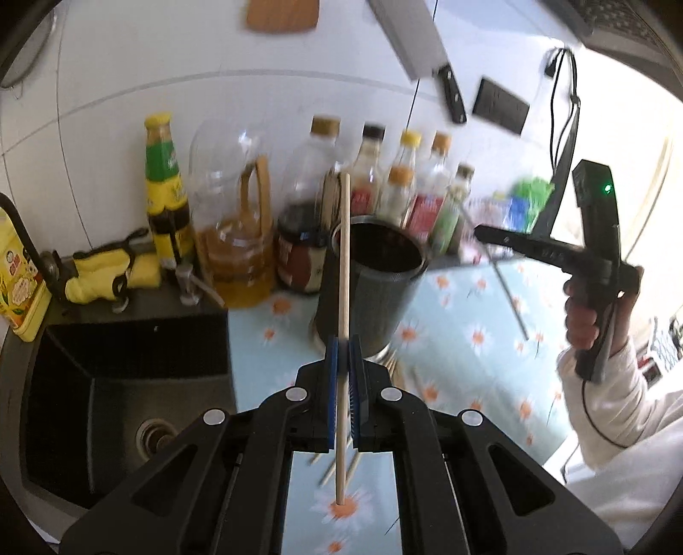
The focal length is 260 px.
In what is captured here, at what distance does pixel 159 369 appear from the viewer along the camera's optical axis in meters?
0.400

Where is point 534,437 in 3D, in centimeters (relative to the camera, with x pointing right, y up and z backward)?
(29.6, -24.4, -26.2)

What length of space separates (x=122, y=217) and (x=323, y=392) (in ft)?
1.554

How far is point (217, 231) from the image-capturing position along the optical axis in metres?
0.291

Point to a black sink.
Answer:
[106, 392]

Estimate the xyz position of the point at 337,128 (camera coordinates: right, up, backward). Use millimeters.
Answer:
(-3, 181, -283)

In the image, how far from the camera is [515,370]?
0.356m

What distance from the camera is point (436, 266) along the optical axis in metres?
0.526

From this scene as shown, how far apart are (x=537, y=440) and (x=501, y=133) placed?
0.600 meters

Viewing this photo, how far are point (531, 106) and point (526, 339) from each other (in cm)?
53.1

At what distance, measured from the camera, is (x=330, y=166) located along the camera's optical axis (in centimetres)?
29.8

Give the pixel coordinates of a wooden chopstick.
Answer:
(343, 273)

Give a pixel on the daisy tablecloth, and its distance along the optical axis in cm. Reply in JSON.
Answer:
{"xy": [461, 337], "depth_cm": 39.7}

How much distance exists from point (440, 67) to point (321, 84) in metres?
0.204

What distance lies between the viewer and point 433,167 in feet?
1.371

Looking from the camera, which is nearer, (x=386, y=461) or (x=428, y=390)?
(x=386, y=461)

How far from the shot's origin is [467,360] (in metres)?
0.364

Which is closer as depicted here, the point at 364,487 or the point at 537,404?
the point at 364,487

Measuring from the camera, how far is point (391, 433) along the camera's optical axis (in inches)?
2.53

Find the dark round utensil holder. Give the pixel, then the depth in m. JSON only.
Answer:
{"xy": [366, 290], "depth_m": 0.243}

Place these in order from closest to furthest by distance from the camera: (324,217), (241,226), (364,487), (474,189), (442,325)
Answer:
(364,487) → (241,226) → (324,217) → (442,325) → (474,189)
